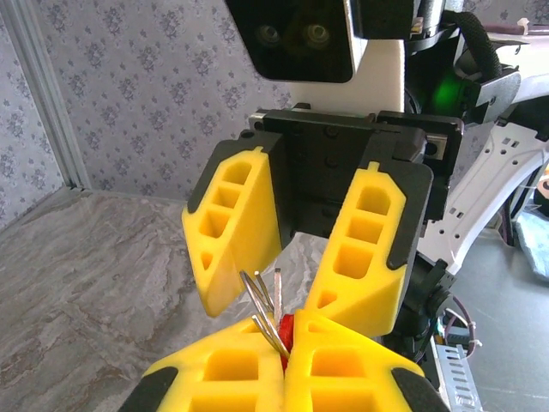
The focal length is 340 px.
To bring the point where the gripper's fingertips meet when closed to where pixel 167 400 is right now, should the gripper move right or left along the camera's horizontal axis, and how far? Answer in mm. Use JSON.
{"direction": "left", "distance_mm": 19}

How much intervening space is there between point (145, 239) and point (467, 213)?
0.56 meters

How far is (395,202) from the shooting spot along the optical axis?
0.369 ft

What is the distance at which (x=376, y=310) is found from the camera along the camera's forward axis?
105mm

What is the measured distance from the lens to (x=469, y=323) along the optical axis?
51.9 centimetres

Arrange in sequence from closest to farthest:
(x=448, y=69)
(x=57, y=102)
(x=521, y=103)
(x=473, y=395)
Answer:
(x=448, y=69)
(x=521, y=103)
(x=473, y=395)
(x=57, y=102)

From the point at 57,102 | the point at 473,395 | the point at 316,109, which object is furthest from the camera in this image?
the point at 57,102

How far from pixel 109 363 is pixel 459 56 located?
52.2cm

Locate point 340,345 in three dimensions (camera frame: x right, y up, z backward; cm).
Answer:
(1.3, -3.0, -7.1)

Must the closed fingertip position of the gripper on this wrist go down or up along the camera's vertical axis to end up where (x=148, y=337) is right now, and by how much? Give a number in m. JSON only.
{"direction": "down", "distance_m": 0.156}

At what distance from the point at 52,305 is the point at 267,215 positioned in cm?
53.7

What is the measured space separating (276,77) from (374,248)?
2.96 inches

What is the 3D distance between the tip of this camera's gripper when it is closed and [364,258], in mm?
36

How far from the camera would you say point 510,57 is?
251 millimetres

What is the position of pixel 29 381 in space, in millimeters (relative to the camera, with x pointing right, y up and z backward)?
(-321, -225, -429)

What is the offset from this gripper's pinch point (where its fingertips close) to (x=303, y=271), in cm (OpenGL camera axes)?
(4.3, -8.2, -51.6)

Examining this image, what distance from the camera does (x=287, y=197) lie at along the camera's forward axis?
0.17 metres

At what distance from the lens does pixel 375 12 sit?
0.10 meters

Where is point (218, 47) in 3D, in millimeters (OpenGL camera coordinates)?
(-116, 305, -644)

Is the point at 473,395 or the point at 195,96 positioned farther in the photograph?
the point at 195,96

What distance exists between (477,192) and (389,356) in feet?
1.35

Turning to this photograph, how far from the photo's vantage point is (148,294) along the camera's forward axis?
550mm

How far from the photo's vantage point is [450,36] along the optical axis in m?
0.20

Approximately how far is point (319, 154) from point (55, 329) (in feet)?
1.73

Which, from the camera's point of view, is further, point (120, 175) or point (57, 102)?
point (120, 175)

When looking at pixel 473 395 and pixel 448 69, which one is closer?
pixel 448 69

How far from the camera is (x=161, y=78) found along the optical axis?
0.69m
